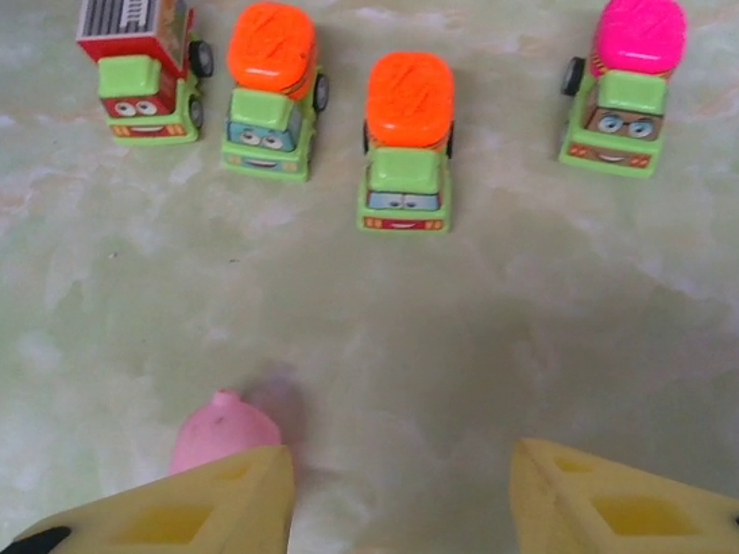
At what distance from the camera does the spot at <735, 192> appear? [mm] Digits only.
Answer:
167
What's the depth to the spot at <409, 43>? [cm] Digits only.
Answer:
19.5
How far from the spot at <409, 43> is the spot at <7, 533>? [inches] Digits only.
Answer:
8.3
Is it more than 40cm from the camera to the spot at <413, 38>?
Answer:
no
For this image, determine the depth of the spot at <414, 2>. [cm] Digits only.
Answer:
19.9
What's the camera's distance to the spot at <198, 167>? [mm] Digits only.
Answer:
191
